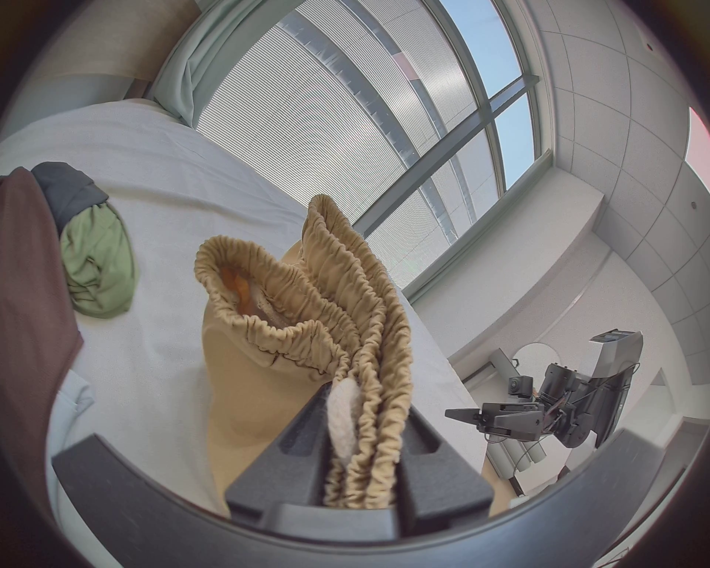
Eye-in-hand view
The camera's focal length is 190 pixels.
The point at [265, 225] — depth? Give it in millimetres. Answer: roughly 503 millimetres
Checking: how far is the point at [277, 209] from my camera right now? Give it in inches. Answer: roughly 26.8 inches
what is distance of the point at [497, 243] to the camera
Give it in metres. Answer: roughly 1.755 metres
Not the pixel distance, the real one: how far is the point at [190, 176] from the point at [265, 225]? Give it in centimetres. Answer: roughly 24.7 centimetres
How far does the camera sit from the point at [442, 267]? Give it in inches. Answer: roughly 76.9 inches
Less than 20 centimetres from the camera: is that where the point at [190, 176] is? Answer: no
